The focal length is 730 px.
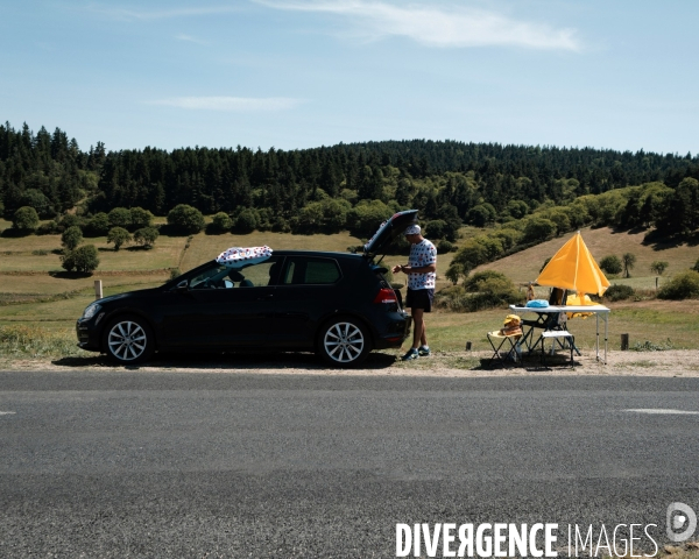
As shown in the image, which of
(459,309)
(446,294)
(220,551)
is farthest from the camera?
(446,294)

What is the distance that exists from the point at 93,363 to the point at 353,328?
12.5ft

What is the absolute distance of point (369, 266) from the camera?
10.7 meters

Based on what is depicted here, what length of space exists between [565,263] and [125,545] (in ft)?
29.4

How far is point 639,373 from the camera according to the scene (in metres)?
10.2

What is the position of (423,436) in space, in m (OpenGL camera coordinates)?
(0.64, -1.36, -6.31)

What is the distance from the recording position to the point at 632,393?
8352 mm

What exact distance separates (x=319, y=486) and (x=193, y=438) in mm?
1644

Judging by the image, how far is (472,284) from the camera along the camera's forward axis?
76.4 m

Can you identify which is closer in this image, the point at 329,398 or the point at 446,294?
the point at 329,398

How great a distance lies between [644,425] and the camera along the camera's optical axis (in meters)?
6.70

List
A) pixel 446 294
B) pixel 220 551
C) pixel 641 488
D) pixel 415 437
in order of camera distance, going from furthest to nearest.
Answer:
pixel 446 294, pixel 415 437, pixel 641 488, pixel 220 551

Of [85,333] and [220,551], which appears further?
[85,333]

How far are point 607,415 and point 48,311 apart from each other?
60757 millimetres

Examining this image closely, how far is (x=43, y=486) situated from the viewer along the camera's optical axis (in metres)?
5.00

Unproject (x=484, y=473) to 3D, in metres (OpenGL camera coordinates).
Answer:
(0.98, -1.41, -5.30)

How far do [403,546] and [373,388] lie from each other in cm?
451

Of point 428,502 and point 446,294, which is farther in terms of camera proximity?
point 446,294

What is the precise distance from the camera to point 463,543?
4148 mm

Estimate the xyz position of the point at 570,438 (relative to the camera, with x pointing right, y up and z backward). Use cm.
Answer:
(189, -136, -624)

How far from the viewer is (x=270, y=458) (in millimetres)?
5641

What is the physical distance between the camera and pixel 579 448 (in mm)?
5918

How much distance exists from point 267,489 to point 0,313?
6156 cm
